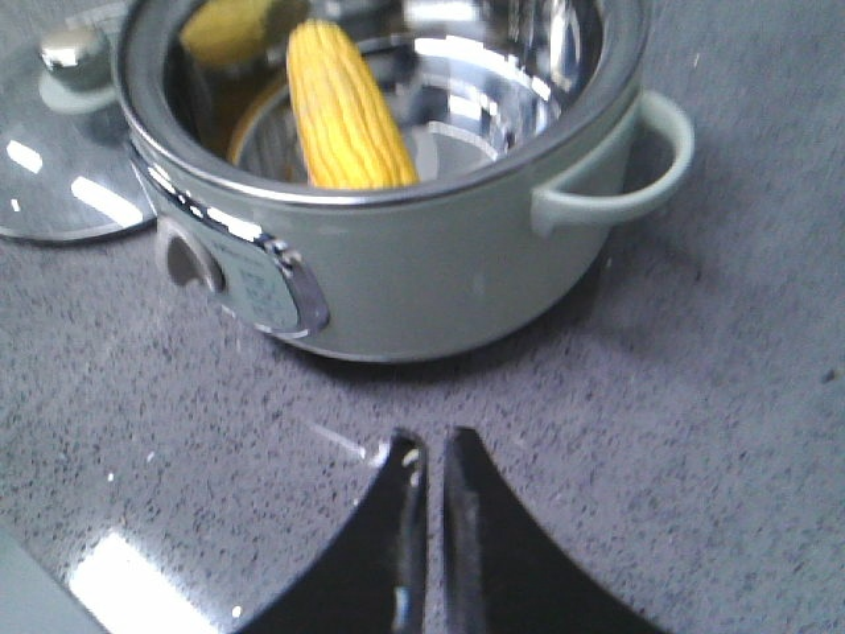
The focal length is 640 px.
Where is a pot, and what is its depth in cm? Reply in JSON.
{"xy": [436, 264], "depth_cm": 24.7}
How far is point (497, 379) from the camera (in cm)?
33.2
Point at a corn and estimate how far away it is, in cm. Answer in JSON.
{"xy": [341, 111], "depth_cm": 29.6}
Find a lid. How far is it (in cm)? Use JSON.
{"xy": [60, 147], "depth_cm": 44.6}
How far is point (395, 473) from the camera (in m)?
0.096
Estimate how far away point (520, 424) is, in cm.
31.8
